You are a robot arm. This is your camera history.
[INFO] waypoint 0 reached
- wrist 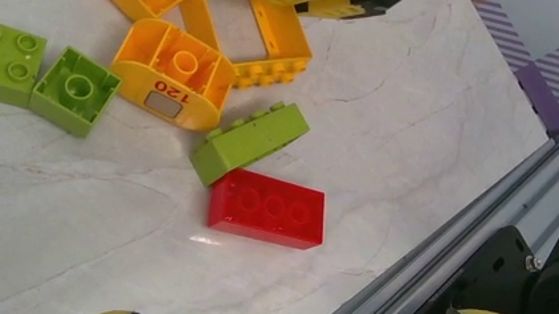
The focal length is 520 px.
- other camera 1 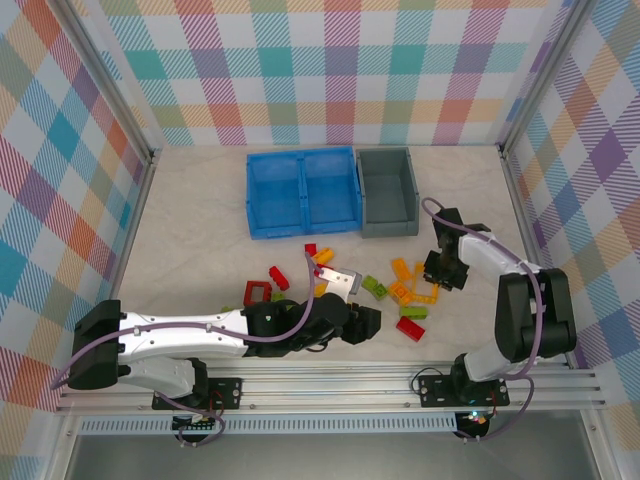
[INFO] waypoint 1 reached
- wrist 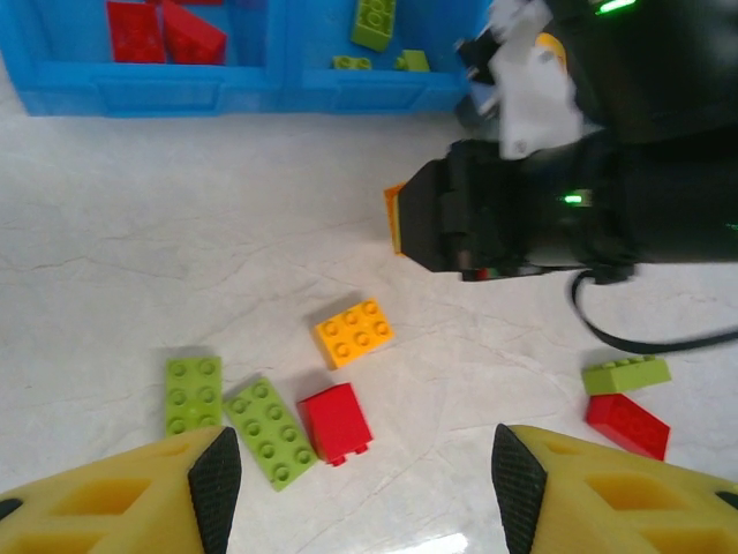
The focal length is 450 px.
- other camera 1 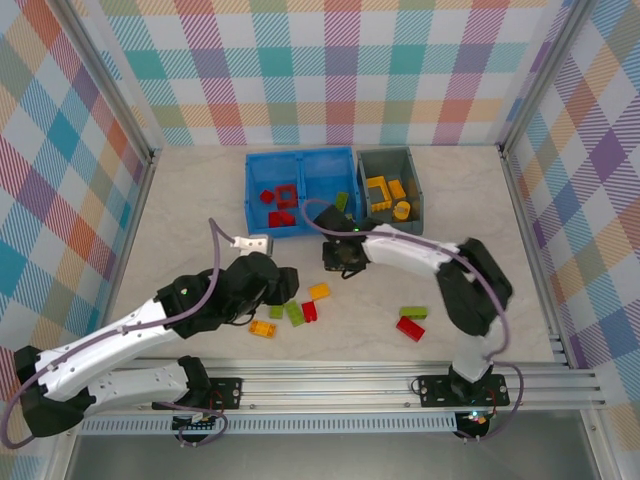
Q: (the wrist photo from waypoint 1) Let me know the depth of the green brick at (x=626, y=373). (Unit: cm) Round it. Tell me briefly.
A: 36 centimeters or so.
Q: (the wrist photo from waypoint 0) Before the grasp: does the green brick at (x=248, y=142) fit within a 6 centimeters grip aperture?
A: yep
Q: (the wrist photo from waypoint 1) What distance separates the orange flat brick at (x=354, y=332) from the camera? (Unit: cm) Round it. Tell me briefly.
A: Depth: 31 centimeters.
